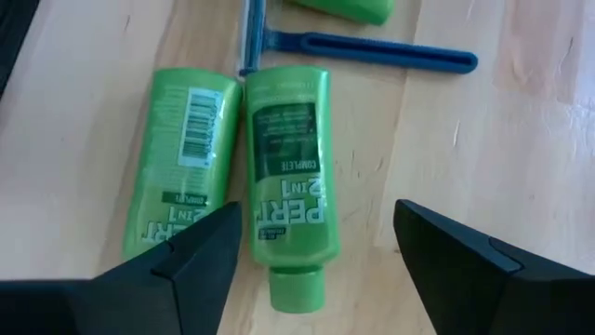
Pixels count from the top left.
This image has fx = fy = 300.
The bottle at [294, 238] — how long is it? 96 mm
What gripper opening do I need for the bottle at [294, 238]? 33 mm
